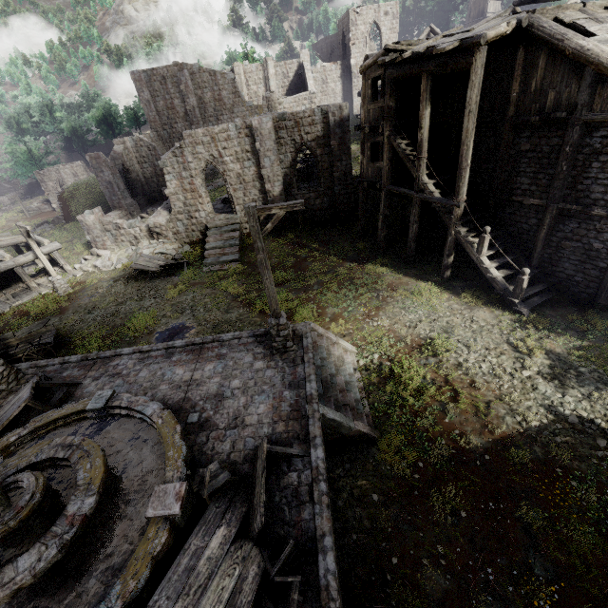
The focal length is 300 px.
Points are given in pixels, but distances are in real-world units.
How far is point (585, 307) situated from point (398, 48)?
1269 cm

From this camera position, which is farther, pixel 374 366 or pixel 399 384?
pixel 374 366

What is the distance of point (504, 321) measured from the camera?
39.5 feet

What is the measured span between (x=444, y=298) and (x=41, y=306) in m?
23.2

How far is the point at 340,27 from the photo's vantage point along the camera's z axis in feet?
128

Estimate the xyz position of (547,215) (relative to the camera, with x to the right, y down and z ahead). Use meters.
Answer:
(9.57, -3.49, 11.95)

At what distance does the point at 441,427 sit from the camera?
8.79m

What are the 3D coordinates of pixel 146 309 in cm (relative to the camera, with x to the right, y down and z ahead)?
(-878, 29, 1698)

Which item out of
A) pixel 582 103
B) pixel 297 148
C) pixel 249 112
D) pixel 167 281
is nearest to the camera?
pixel 582 103

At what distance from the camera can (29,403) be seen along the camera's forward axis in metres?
8.59

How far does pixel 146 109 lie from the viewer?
3562 cm

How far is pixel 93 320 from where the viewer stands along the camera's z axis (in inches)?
661

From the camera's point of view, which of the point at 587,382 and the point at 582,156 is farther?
the point at 582,156

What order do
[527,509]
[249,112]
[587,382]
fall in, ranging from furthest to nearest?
[249,112] → [587,382] → [527,509]

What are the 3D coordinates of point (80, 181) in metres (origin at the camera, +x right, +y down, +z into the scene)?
(-23.60, -12.88, 32.06)

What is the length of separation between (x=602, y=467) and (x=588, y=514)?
138 centimetres

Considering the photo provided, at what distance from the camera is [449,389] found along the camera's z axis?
9.80 m

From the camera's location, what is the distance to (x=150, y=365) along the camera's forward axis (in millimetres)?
10594

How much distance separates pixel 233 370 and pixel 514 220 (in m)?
13.4

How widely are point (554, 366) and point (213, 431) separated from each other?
1087cm

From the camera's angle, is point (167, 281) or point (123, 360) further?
point (167, 281)

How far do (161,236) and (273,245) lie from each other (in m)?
9.02

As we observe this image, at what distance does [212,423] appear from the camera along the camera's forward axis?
324 inches
